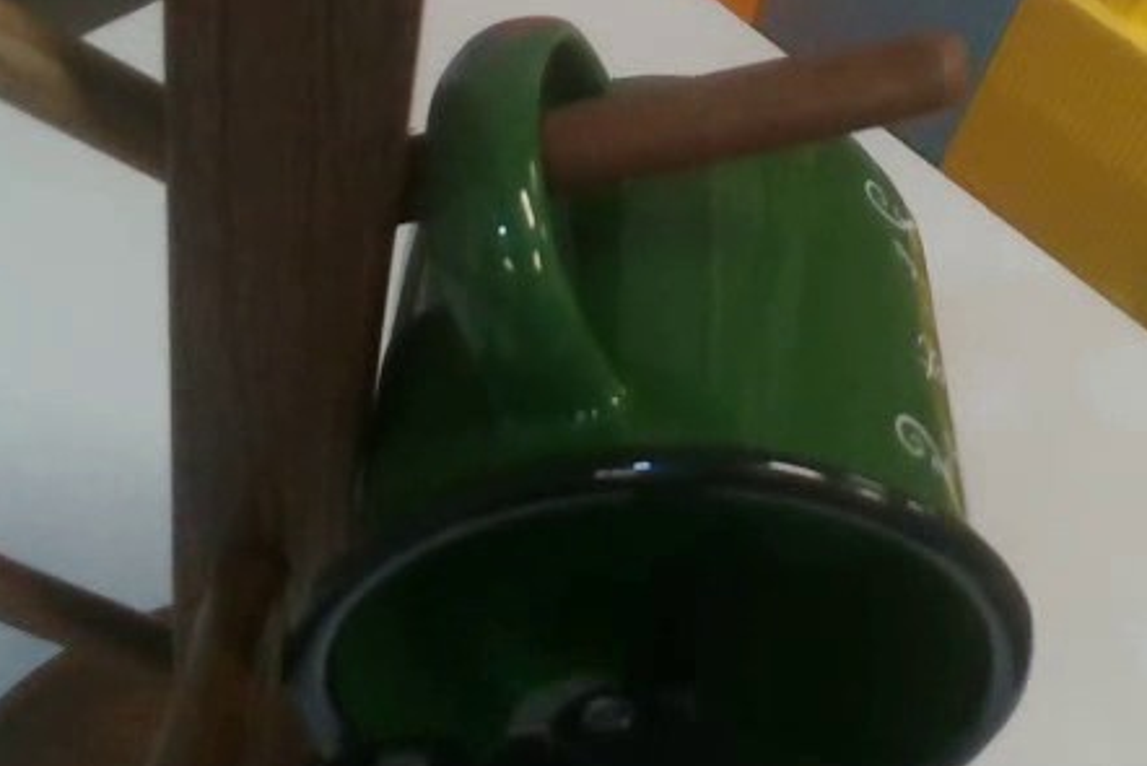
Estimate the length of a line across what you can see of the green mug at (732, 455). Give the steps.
Physical span: about 7.5 cm
Endpoints: (386, 370), (960, 511)
Apparent span = sqrt((960 - 386)^2 + (511 - 370)^2) = 591 px
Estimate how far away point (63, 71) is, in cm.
16.3
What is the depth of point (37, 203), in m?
0.473
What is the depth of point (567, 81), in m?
0.190
